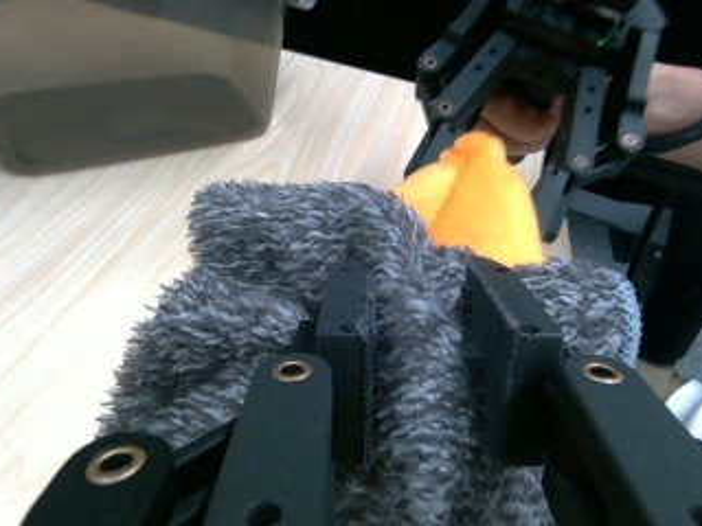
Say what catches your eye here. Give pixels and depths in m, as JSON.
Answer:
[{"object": "grey cloth", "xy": [273, 253], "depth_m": 0.103}, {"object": "orange plush", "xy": [481, 198], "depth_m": 0.150}]

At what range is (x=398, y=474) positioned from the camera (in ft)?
0.264

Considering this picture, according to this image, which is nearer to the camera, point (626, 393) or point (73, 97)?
point (626, 393)

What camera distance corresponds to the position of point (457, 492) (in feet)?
0.266

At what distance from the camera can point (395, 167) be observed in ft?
1.306

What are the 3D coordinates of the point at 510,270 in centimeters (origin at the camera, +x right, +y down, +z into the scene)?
(3.3, 0.2, 9.6)

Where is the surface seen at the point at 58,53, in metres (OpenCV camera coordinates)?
(-0.169, -0.121, 0.282)

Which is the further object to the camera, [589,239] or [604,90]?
[589,239]

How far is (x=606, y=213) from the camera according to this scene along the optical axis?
4.828ft

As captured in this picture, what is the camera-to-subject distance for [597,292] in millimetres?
99

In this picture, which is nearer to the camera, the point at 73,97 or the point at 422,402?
the point at 422,402

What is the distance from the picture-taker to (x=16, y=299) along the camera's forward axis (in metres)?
0.258

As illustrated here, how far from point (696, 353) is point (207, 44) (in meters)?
1.369

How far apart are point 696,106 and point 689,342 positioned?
1.051ft

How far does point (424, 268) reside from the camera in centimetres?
10.7

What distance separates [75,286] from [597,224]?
1.595 metres

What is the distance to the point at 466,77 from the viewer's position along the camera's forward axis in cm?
18.4

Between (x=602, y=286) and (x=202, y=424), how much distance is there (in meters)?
0.087
